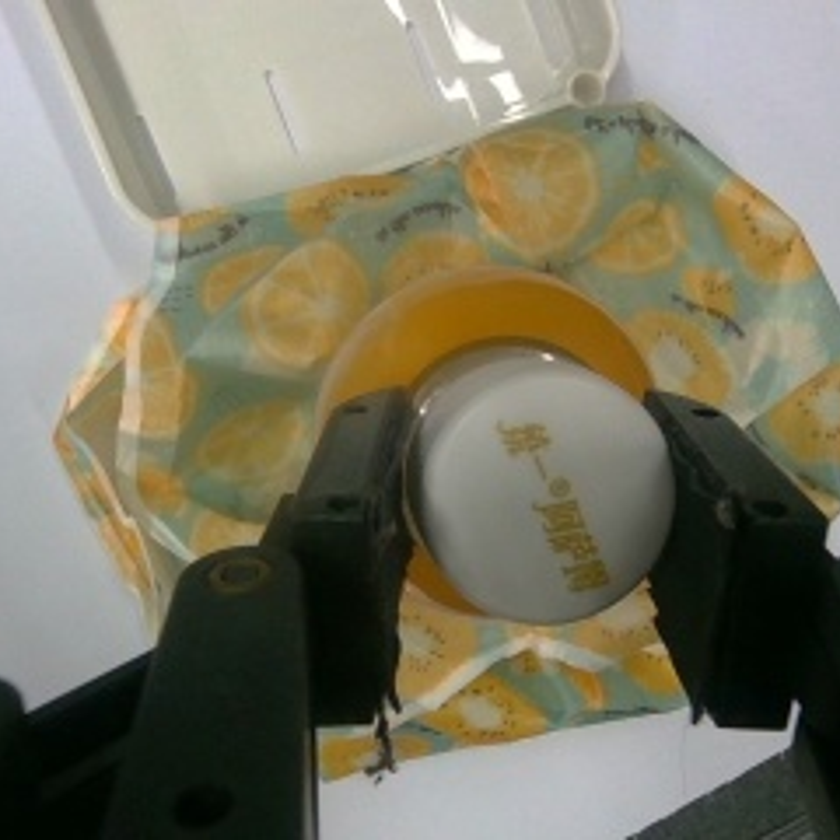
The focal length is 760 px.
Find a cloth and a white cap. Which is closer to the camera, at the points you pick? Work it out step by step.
Cloth: pixel (589, 197), depth ≈ 27.7 cm
White cap: pixel (537, 470), depth ≈ 9.1 cm
Compare the depths: 9.1 < 27.7
Answer: white cap
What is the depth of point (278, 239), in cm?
26.0
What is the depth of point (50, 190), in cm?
30.3
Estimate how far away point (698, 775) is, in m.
0.375
